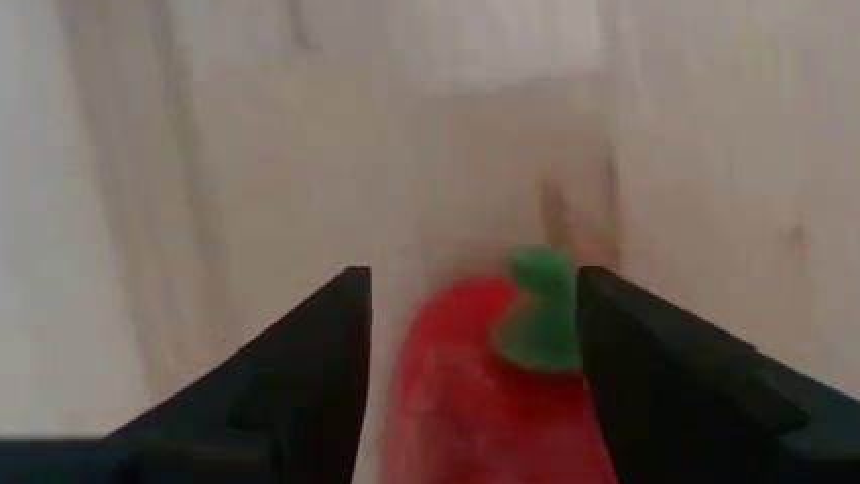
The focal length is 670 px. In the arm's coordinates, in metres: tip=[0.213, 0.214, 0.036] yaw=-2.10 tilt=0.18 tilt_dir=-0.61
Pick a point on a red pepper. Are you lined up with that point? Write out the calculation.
Red pepper: pixel (495, 401)
Where the gripper would land: (462, 233)
Gap right in the picture ≈ 0.003 m
Gap up in the picture ≈ -0.021 m
Picture right, in the arm's axes = (cos(yaw), sin(yaw)) = (cos(-2.10), sin(-2.10)) = (-0.505, -0.863)
Picture up, in the arm's axes = (-sin(yaw), cos(yaw)) = (0.863, -0.505)
Move = gap right * picture right + gap up * picture up = 0.003 * (-0.505, -0.863) + (-0.021) * (0.863, -0.505) = (-0.020, 0.008) m
New position = tip + move = (0.213, 0.214) + (-0.020, 0.008) = (0.193, 0.222) m
Distance to move = sqrt((-0.020)^2 + 0.008^2) = 0.022 m
Lined up (within 0.02 m)? 0.022 >= 0.02, so no
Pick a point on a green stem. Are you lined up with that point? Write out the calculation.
Green stem: pixel (539, 320)
Where the gripper would land: (462, 233)
Gap right in the picture ≈ 0.013 m
Gap up in the picture ≈ -0.010 m
Picture right, in the arm's axes = (cos(yaw), sin(yaw)) = (cos(-2.10), sin(-2.10)) = (-0.505, -0.863)
Picture up, in the arm's axes = (-sin(yaw), cos(yaw)) = (0.863, -0.505)
Move = gap right * picture right + gap up * picture up = 0.013 * (-0.505, -0.863) + (-0.010) * (0.863, -0.505) = (-0.015, -0.006) m
New position = tip + move = (0.213, 0.214) + (-0.015, -0.006) = (0.198, 0.208) m
Distance to move = sqrt((-0.015)^2 + (-0.006)^2) = 0.016 m
Lined up (within 0.02 m)? 0.016 < 0.02, so yes
